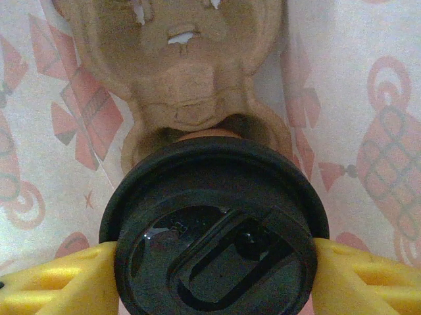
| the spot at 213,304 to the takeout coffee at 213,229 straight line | 3.0 cm |
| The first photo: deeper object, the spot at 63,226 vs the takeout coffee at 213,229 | the spot at 63,226 |
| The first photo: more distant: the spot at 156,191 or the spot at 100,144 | the spot at 100,144 |
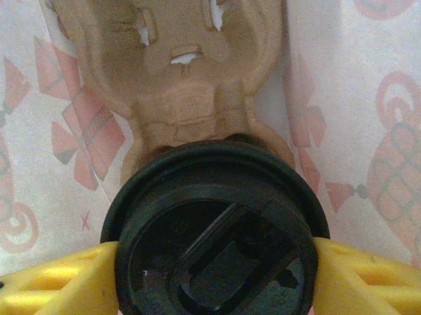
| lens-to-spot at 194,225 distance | 8.0 cm |
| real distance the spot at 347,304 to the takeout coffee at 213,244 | 3.8 cm |
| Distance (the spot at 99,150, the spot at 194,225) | 8.4 cm |
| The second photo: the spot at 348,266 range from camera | 7.0 cm |
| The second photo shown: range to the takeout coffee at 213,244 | 8.0 cm |
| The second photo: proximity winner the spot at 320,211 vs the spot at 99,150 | the spot at 320,211 |
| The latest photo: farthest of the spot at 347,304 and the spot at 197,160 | the spot at 197,160 |
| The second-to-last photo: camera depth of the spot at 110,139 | 15.2 cm |
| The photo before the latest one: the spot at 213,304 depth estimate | 8.6 cm |
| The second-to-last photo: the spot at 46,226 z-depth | 9.3 cm |
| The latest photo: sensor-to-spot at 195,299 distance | 8.6 cm |
